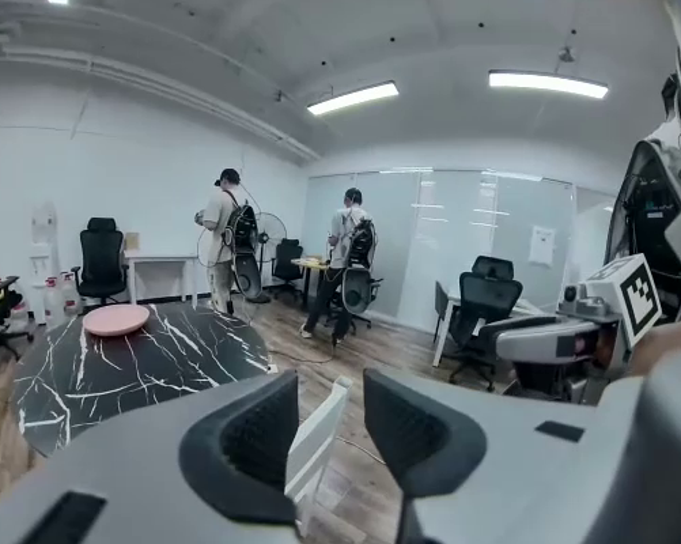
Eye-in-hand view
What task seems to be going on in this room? People with backpacks using or testing wired equipment
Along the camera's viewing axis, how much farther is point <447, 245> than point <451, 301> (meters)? around 0.86 metres
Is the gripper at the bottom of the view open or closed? Open
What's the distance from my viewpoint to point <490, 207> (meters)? around 2.34 metres
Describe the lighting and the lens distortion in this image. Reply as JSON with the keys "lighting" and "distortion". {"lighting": "bright indoor ceiling lights", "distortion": "strong wide-angle fisheye"}
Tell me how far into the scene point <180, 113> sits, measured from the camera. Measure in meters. around 1.90 metres
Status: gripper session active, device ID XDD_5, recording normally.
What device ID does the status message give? The device ID is XDD_5.
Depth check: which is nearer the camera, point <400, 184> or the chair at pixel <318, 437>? the chair at pixel <318, 437>
